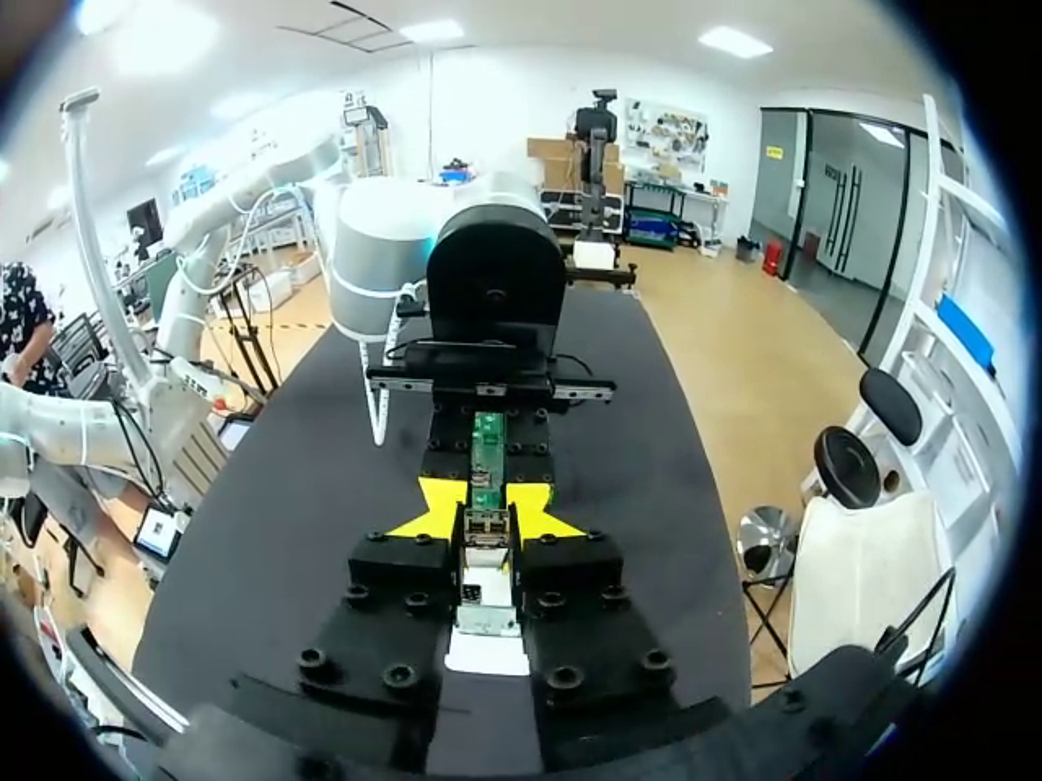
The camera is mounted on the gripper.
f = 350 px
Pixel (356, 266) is 23.6 centimetres above the table.
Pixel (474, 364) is 22.9 centimetres above the table.
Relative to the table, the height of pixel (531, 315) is 25.0 centimetres.
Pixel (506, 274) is 27.3 centimetres above the table.
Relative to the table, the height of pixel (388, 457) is 0.0 centimetres.
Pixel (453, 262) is 28.0 centimetres above the table.
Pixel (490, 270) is 27.5 centimetres above the table.
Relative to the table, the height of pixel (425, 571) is 25.2 centimetres.
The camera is 33.1 centimetres above the table.
